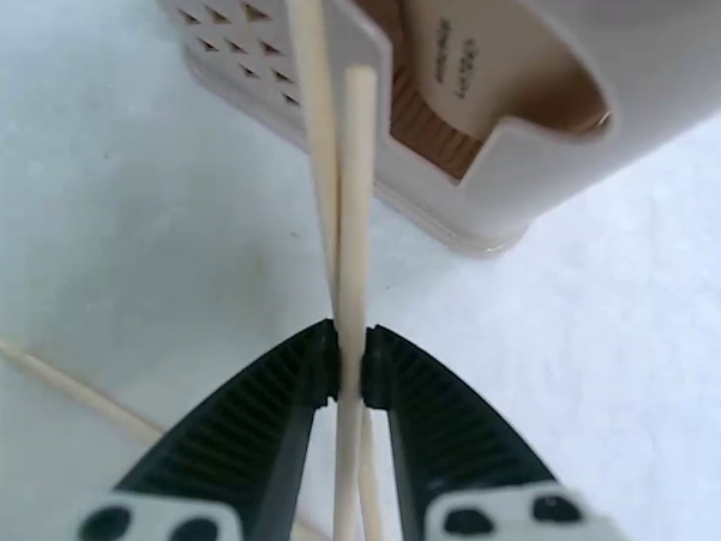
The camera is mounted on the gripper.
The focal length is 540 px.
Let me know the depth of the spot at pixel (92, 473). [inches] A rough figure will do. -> 8 inches
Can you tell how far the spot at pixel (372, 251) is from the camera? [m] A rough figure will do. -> 0.20 meters
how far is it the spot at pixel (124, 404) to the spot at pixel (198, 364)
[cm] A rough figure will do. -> 3 centimeters
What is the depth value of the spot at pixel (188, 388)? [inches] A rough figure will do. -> 8 inches
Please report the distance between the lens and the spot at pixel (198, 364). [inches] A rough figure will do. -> 8 inches
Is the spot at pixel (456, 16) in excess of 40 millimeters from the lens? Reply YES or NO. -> YES
